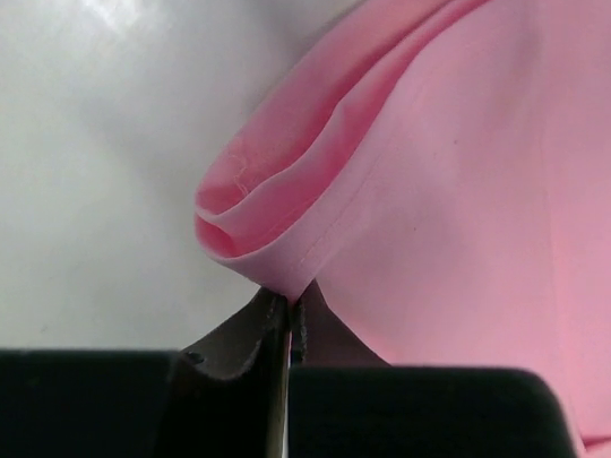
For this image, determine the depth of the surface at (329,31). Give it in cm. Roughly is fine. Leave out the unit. 15
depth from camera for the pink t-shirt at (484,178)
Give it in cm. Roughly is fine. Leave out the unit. 18
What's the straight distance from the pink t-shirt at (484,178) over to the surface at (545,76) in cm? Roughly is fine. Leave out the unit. 4
